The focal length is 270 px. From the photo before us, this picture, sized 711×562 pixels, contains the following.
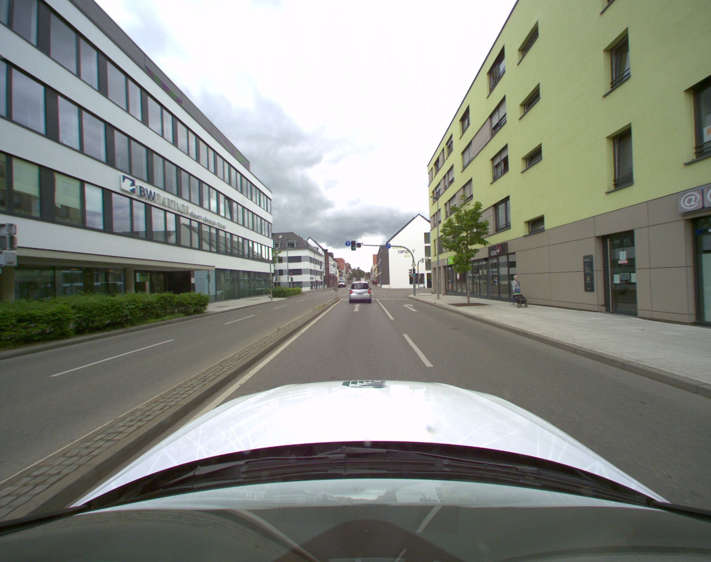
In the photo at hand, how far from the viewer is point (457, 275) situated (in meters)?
24.9

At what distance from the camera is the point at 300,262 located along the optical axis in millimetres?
58069

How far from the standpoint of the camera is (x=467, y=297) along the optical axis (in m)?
21.0

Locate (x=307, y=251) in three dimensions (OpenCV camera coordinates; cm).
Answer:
(-1161, -600, 5807)

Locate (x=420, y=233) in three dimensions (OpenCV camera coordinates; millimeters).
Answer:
(13170, -9891, 58293)

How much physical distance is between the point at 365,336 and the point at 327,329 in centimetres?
162

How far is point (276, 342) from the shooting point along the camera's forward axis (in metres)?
6.39

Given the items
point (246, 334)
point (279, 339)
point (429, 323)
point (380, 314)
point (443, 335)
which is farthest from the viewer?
point (380, 314)

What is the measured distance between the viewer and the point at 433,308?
47.7 feet

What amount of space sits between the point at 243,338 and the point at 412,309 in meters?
9.19

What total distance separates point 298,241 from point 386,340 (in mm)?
55857

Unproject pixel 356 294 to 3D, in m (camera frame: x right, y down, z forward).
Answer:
(-0.30, 0.99, 18.46)

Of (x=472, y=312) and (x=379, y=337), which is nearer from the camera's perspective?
(x=379, y=337)

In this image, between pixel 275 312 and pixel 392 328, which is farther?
pixel 275 312

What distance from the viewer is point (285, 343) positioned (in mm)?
6554

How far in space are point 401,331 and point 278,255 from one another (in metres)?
42.3

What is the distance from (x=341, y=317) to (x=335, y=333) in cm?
358

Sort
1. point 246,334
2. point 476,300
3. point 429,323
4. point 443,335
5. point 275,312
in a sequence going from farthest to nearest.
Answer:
point 476,300
point 275,312
point 429,323
point 246,334
point 443,335

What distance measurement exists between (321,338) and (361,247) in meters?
22.6

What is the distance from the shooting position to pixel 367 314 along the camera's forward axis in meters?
12.3

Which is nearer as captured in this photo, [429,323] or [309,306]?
[429,323]

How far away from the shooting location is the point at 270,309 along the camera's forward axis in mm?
17080

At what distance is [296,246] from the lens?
58.2 metres
